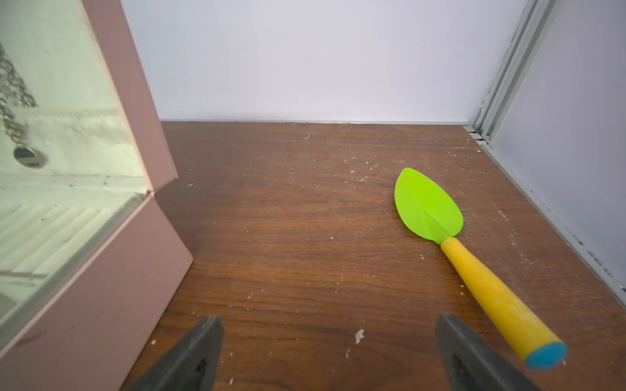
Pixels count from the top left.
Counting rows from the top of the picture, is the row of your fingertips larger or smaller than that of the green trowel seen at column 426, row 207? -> Larger.
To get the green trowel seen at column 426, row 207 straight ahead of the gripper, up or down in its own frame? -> Down.
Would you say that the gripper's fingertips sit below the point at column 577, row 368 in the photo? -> No.
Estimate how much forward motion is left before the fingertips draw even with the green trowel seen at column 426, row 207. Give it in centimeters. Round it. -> Approximately 17 centimeters.
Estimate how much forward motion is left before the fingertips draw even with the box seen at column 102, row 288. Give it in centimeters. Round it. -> Approximately 4 centimeters.
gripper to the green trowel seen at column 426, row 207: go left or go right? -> Right.
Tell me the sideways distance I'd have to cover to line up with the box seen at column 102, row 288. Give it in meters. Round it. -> Left: 0.14 meters.
